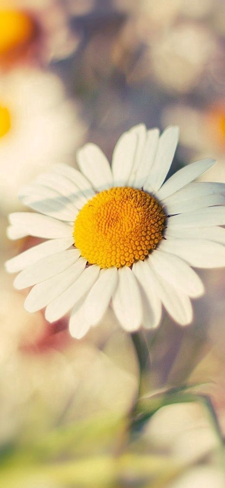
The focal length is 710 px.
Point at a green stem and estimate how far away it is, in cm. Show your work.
Location: (142, 362)
Opposite edges: (131, 416), (141, 331)
Size in pixels = sqrt((141 - 131)**2 + (416 - 331)**2) = 86 px
Physical size ~ 1.5 cm
Distance = focal length * physical size / size in pixels = 710 * 1.5 / 86 = 12.4 cm
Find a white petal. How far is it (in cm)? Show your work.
Location: (37, 254)
Opposite edges: (6, 267), (73, 238)
Size in pixels = sqrt((73 - 6)**2 + (267 - 238)**2) = 73 px
Physical size ~ 1.3 cm
Distance = focal length * physical size / size in pixels = 710 * 1.3 / 73 = 12.6 cm
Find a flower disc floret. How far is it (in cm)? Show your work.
Location: (118, 227)
Opposite edges: (76, 245), (161, 208)
Size in pixels = sqrt((161 - 76)**2 + (245 - 208)**2) = 93 px
Physical size ~ 1.6 cm
Distance = focal length * physical size / size in pixels = 710 * 1.6 / 93 = 12.2 cm
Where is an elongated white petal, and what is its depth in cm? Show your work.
Location: (148, 295)
Opposite edges: (140, 260), (155, 326)
Size in pixels = sqrt((155 - 140)**2 + (326 - 260)**2) = 68 px
Physical size ~ 1.1 cm
Distance = focal length * physical size / size in pixels = 710 * 1.1 / 68 = 11.5 cm
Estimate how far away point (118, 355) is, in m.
0.160
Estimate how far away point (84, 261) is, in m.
0.122
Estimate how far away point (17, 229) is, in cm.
13.2
